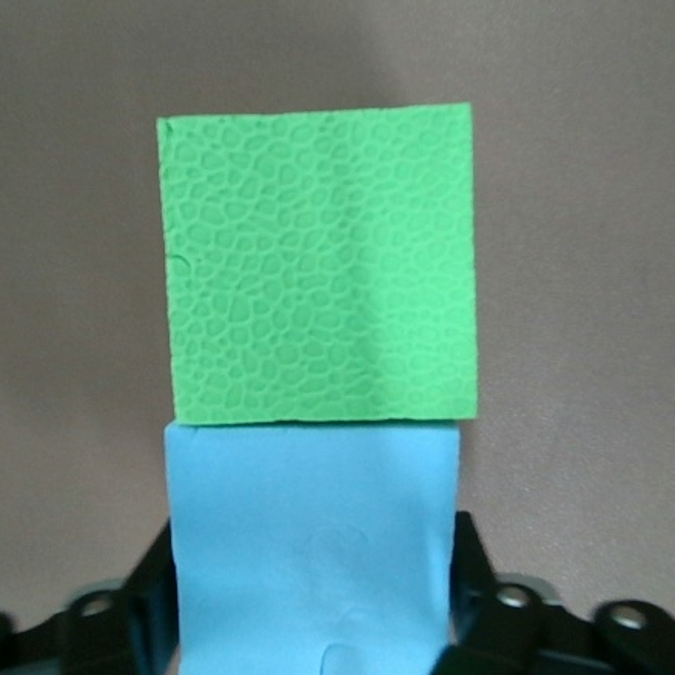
> Tell me the gap between the fingertips and the light blue block at pixel (313, 529). In inches, please. No need to be exact. Just the number.
2
> What's the distance from the claw tips to the green block at pixel (319, 225)? In inches, please. No need to be exact. Just the number.
4
